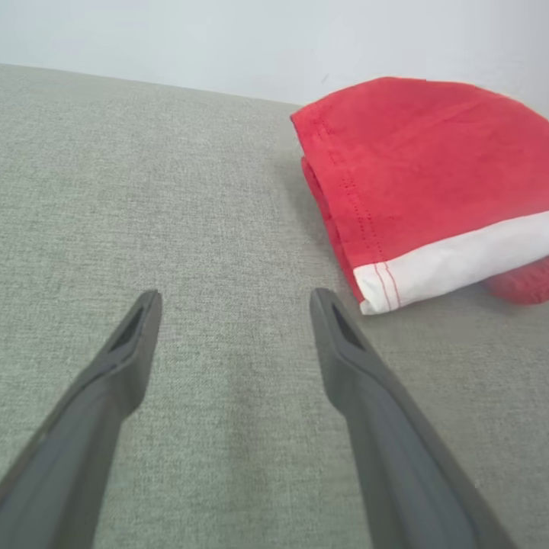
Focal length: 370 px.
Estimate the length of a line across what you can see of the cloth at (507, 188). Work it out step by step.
Real size ≈ 11.8 cm
Edges: (501, 96), (515, 301)
Size in pixels = sqrt((515 - 501)^2 + (301 - 96)^2) = 205 px
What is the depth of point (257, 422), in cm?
15.3
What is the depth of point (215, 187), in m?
0.243
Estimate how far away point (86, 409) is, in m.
0.071
